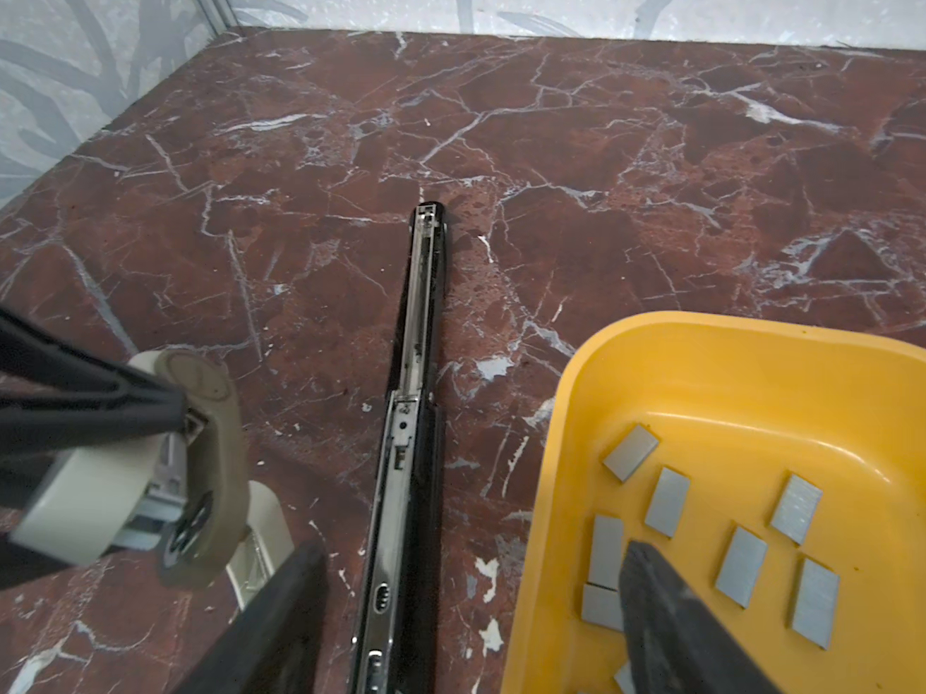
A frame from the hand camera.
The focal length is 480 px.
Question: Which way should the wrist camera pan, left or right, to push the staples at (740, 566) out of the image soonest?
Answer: left

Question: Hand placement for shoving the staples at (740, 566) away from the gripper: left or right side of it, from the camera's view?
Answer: left

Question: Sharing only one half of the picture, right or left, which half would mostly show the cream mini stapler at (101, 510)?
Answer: left

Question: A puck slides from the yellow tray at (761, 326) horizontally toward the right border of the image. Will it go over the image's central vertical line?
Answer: no

